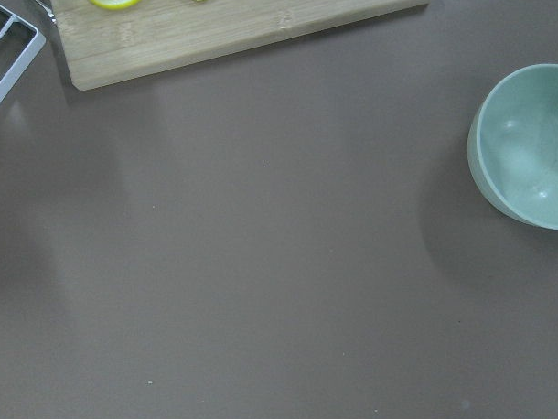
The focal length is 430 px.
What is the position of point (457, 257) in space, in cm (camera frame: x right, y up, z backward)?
(15.7, -4.2, -37.0)

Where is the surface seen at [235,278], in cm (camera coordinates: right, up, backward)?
(-3.6, -5.8, -35.6)

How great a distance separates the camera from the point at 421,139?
1.250 ft

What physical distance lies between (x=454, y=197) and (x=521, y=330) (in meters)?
0.130

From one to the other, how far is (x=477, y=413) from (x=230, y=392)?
8.26 inches

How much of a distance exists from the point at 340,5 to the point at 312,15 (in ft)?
0.089

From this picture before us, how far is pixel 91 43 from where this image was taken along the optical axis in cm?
35.5

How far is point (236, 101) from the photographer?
1.226 feet

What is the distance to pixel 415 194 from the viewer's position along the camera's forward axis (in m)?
0.375

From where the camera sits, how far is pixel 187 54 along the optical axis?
0.360m

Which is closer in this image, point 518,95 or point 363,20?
point 518,95

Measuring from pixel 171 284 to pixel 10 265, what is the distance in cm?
12.9

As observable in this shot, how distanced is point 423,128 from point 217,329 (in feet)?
0.827

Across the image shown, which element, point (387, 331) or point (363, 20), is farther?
point (363, 20)

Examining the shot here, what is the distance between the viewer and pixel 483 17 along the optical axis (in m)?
0.399

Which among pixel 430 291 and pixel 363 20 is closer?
pixel 430 291

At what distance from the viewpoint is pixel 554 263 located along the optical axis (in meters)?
0.376

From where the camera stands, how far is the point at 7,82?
0.358 meters

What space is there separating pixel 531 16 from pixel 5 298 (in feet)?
1.743

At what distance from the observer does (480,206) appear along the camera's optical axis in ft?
1.238

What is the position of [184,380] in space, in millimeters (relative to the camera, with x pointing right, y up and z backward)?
(-76, -138, -343)
